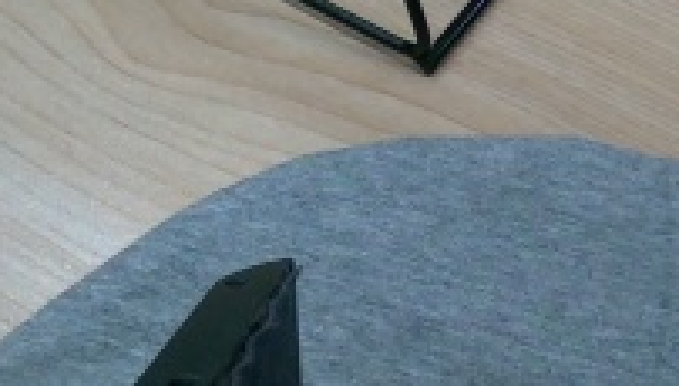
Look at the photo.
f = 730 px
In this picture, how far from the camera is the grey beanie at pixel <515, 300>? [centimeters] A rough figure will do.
14cm
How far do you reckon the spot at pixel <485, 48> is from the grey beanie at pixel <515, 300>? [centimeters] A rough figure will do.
7cm
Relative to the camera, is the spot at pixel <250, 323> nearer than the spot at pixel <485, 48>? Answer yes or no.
yes
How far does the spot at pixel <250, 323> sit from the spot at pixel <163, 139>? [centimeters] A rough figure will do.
10cm
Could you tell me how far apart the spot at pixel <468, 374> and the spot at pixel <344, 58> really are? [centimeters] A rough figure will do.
9cm
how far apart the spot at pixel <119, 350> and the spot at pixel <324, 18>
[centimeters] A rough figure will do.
10cm
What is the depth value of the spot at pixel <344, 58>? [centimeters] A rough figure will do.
18cm
